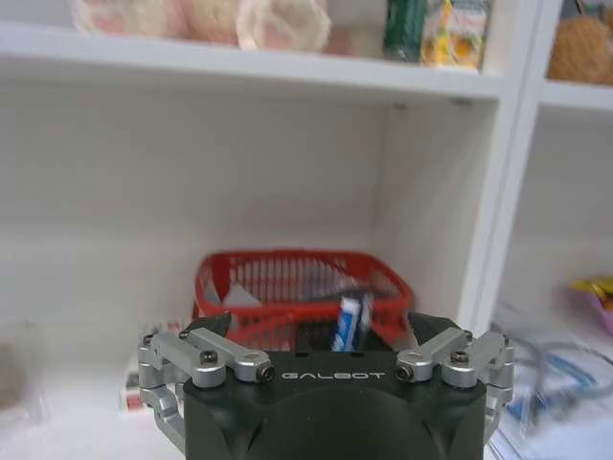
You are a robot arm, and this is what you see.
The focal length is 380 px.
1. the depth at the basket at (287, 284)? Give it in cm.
56.1 cm.
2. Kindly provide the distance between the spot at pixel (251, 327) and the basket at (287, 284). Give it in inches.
7.3 in.
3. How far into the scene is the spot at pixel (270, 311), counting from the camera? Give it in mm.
377 mm.
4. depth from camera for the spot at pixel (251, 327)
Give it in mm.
380 mm.
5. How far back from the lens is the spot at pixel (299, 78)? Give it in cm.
27.2 cm.
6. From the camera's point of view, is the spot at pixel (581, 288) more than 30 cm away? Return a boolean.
True
